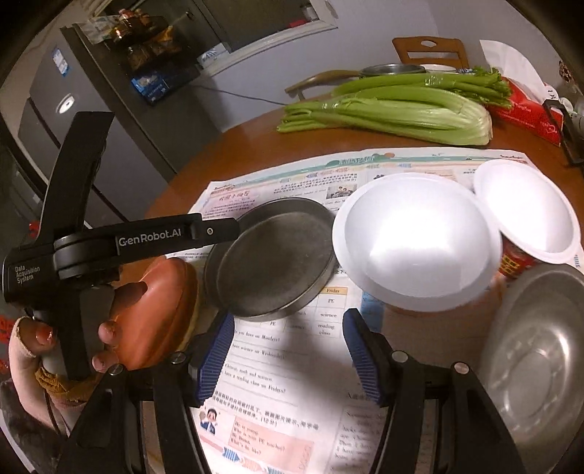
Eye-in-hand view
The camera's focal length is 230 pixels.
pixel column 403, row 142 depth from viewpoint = 25.6 cm
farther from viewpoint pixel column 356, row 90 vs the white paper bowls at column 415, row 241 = pixel column 356, row 90
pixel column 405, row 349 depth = 12.5 cm
